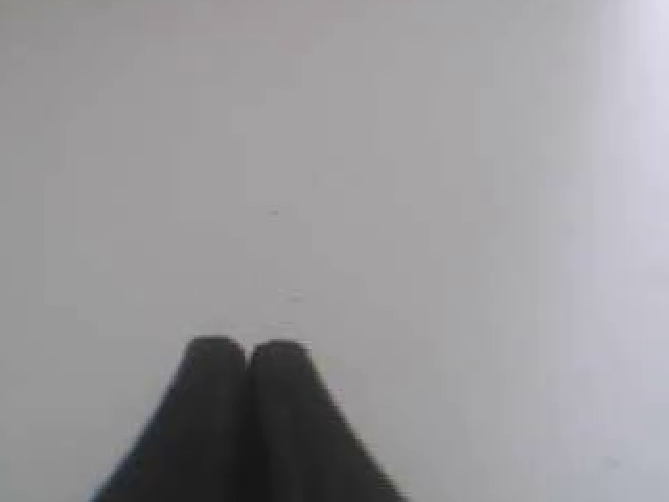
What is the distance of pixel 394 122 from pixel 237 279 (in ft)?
0.386

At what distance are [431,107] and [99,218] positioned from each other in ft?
0.506

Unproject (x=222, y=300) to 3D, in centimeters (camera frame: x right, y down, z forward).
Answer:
(-3.8, 1.7, 35.2)

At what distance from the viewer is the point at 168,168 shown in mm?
406

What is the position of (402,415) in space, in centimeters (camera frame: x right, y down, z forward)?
(2.0, 4.8, 31.8)

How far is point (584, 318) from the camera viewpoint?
353mm

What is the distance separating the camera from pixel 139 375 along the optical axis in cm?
32.5

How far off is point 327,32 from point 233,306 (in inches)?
7.65

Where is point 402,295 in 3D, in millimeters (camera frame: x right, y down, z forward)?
(23, 15, 357)

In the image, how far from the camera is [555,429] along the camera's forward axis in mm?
318

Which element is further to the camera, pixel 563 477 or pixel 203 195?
pixel 203 195

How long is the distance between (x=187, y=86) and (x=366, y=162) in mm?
96

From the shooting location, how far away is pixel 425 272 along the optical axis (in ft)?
1.203

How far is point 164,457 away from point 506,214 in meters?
0.316

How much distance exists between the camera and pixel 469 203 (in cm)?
39.7

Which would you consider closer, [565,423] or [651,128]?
[565,423]

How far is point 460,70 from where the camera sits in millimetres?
472

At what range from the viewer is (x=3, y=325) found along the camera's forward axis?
33.8cm

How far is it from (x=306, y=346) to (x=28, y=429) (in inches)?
3.54

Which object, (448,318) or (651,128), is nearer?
(448,318)

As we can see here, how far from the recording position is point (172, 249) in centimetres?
37.0
